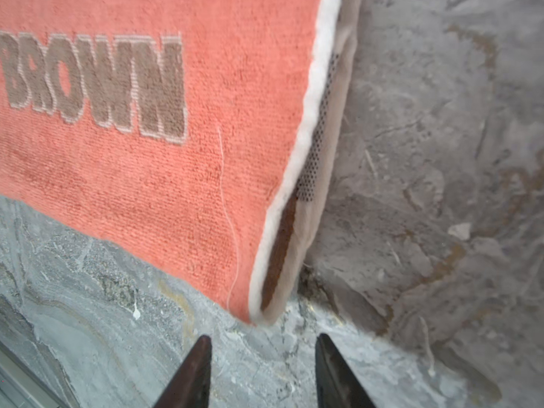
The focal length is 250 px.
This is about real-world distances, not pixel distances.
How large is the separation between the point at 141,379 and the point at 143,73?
0.613ft

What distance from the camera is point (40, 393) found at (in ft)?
0.873

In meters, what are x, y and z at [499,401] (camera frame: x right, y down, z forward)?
(0.080, 0.065, 0.092)

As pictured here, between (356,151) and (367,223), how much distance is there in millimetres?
26

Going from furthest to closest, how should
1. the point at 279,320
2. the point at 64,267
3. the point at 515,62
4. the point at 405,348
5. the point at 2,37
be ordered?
the point at 64,267, the point at 2,37, the point at 279,320, the point at 405,348, the point at 515,62

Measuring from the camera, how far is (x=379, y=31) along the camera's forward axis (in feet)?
0.283

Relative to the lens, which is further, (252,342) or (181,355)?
(181,355)

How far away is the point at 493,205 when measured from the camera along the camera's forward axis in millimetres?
83

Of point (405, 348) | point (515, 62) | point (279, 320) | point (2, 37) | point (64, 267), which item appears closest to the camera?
point (515, 62)

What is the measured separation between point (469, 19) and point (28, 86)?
22.1cm

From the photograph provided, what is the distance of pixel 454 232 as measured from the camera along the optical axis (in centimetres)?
8.8

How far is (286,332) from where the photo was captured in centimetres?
12.2

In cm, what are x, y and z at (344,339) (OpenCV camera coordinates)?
(3.1, 5.5, 11.1)

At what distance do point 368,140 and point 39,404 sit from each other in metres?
0.404

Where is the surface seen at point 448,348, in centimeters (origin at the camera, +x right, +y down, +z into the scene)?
(6.5, 5.0, 9.5)

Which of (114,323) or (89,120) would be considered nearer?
(89,120)

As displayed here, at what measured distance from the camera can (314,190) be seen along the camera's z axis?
0.098 metres

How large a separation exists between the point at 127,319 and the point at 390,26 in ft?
0.681

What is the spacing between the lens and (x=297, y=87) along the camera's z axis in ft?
0.297

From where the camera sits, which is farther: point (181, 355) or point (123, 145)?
point (181, 355)

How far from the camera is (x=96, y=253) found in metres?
0.171

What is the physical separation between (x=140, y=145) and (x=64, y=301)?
0.168 metres

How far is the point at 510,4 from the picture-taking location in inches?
2.89
